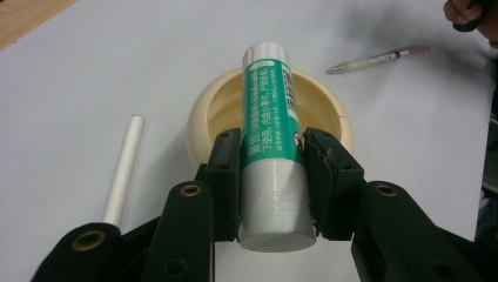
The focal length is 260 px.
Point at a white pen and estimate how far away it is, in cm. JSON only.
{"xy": [359, 64], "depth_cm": 30.0}
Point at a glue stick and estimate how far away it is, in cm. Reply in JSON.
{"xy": [275, 232], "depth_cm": 8.0}
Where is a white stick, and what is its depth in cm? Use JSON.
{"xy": [116, 200], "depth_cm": 21.1}
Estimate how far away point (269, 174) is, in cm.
8.8
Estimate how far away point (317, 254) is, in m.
0.21
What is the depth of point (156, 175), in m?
0.23
